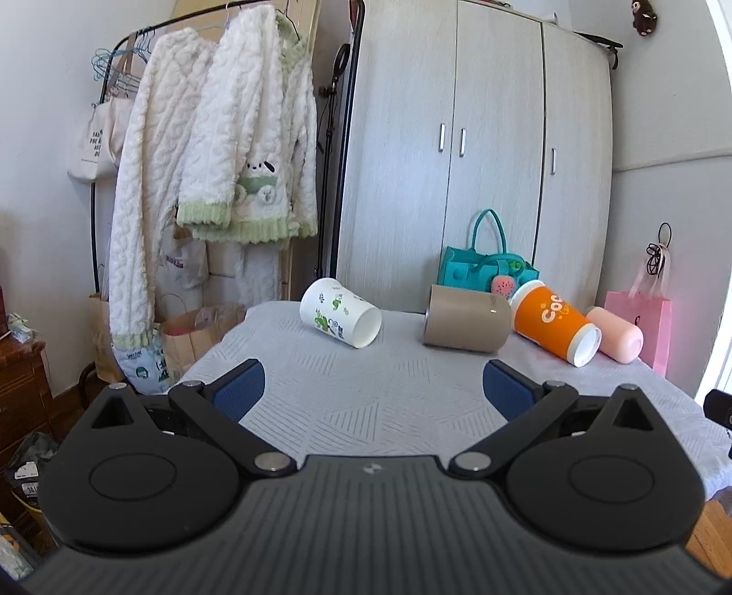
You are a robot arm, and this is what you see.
nearer to lens (the grey patterned cloth at pixel column 395, row 397 / the pink bag at pixel column 649, row 311): grey patterned cloth
the tan cup at pixel column 471, row 321 width, estimated (cm): 7
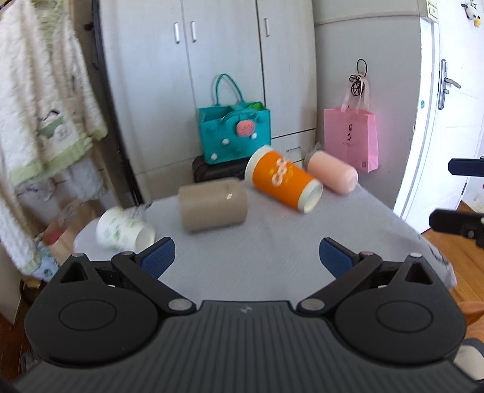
nearer to lens (the pink bag at pixel column 350, row 128 / the grey patterned cloth at pixel column 268, row 257): grey patterned cloth
the orange cup at pixel column 269, row 172 width, estimated (cm): 7
